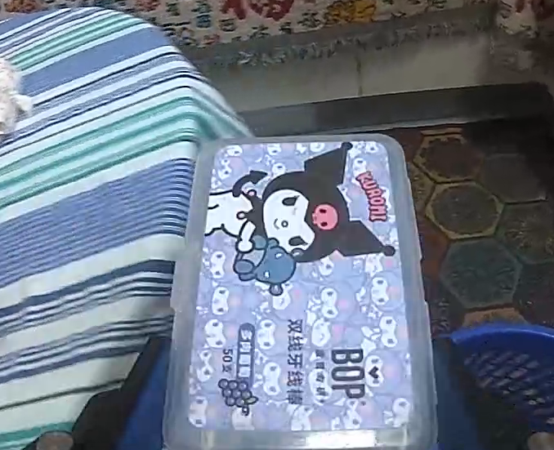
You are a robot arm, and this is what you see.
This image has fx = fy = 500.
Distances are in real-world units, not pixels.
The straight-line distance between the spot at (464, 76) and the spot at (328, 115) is 29 cm.
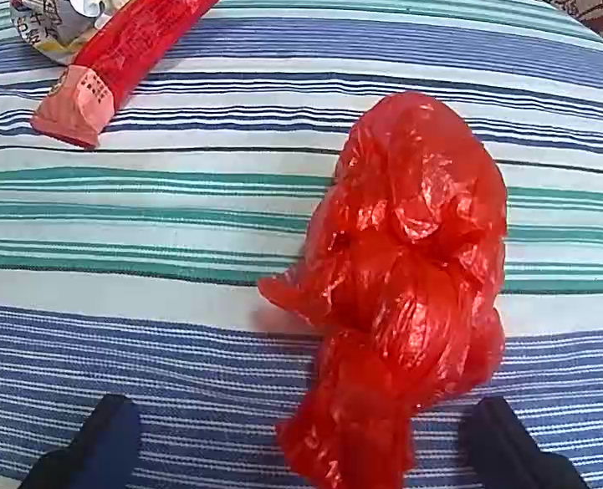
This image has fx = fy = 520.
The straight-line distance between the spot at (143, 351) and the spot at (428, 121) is 10 cm.
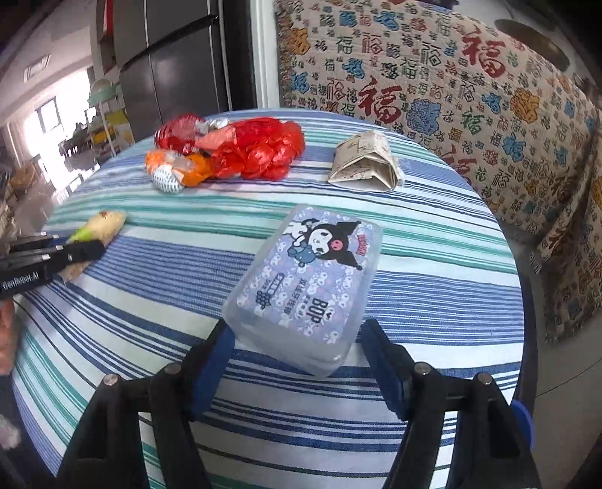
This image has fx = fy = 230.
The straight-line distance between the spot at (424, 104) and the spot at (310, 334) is 68 cm.
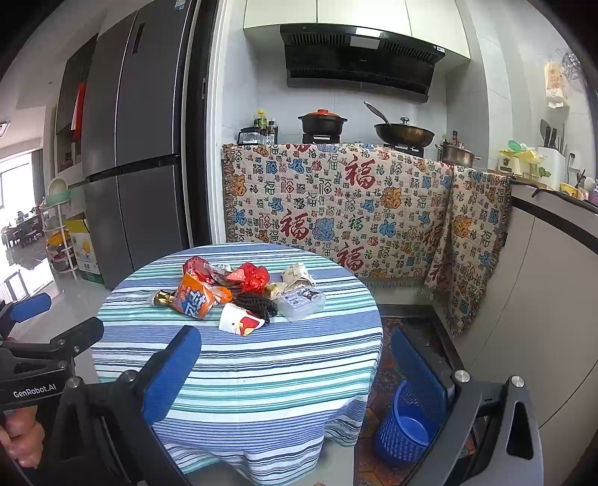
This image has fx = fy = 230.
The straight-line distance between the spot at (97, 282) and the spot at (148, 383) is 229 cm.
